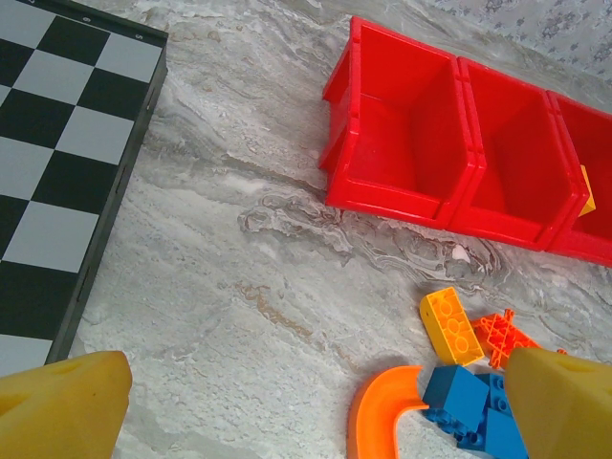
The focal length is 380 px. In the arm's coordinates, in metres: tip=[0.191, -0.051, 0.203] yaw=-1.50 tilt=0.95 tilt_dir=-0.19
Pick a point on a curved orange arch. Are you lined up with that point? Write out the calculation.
Curved orange arch: at (387, 396)
Spot straight below the gripper: (220, 398)
Error right in the picture ≈ 0.124 m
Error up in the picture ≈ 0.003 m
Picture right, in the arm's axes = (cos(yaw), sin(yaw)) = (cos(-1.50), sin(-1.50)) = (0.071, -0.997)
Picture up, in the arm's axes = (-sin(yaw), cos(yaw)) = (0.997, 0.071)
Move = error right * picture right + error up * picture up = 0.124 * (0.071, -0.997) + 0.003 * (0.997, 0.071) = (0.012, -0.123) m
Goal = tip + move = (0.191, -0.051) + (0.012, -0.123) = (0.203, -0.174) m
Distance to move = sqrt(0.012^2 + (-0.123)^2) = 0.124 m
Lined up (within 0.02 m)? 0.124 >= 0.02, so no
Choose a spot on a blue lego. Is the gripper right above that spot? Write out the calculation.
Blue lego: at (455, 394)
Spot straight below the gripper: (220, 398)
Error right in the picture ≈ 0.173 m
Error up in the picture ≈ 0.005 m
Picture right, in the arm's axes = (cos(yaw), sin(yaw)) = (cos(-1.50), sin(-1.50)) = (0.071, -0.997)
Picture up, in the arm's axes = (-sin(yaw), cos(yaw)) = (0.997, 0.071)
Move = error right * picture right + error up * picture up = 0.173 * (0.071, -0.997) + 0.005 * (0.997, 0.071) = (0.017, -0.172) m
Goal = tip + move = (0.191, -0.051) + (0.017, -0.172) = (0.208, -0.223) m
Distance to move = sqrt(0.017^2 + (-0.172)^2) = 0.173 m
Lined up (within 0.02 m)? 0.173 >= 0.02, so no
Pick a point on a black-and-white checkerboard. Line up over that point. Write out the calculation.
Black-and-white checkerboard: at (83, 69)
Spot straight below the gripper: (220, 398)
Error right in the picture ≈ -0.133 m
Error up in the picture ≈ 0.222 m
Picture right, in the arm's axes = (cos(yaw), sin(yaw)) = (cos(-1.50), sin(-1.50)) = (0.071, -0.997)
Picture up, in the arm's axes = (-sin(yaw), cos(yaw)) = (0.997, 0.071)
Move = error right * picture right + error up * picture up = -0.133 * (0.071, -0.997) + 0.222 * (0.997, 0.071) = (0.212, 0.148) m
Goal = tip + move = (0.191, -0.051) + (0.212, 0.148) = (0.403, 0.097) m
Distance to move = sqrt(0.212^2 + 0.148^2) = 0.259 m
Already lined up (within 0.02 m)? 0.259 >= 0.02, so no
